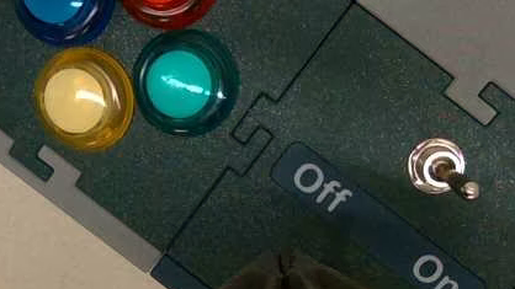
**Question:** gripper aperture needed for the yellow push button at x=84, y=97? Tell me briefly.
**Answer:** 31 mm wide.

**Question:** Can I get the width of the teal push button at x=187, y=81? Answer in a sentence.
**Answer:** I'd put it at 32 mm.

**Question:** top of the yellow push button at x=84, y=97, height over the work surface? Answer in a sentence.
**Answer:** It reaches 94 mm.

